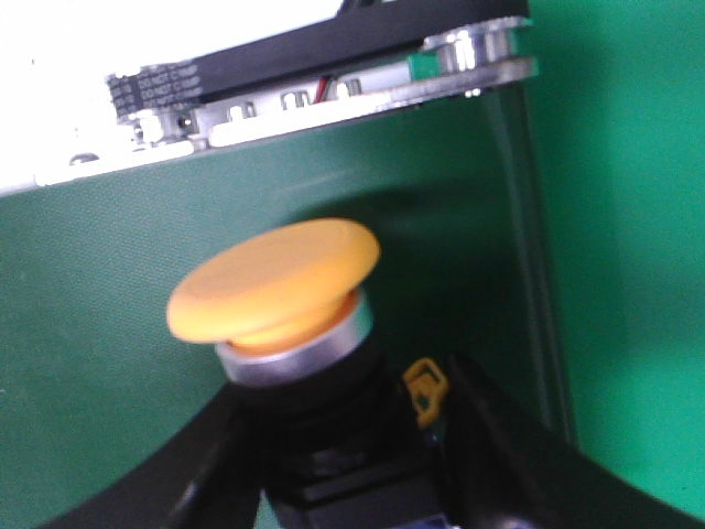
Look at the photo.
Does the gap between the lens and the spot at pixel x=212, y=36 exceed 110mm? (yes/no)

Yes.

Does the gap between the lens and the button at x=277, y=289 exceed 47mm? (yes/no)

Yes.

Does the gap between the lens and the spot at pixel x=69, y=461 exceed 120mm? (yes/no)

Yes.

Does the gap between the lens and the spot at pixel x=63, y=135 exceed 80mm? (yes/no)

Yes.

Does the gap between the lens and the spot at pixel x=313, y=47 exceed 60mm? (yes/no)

Yes.

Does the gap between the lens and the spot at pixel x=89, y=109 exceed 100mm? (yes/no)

Yes.

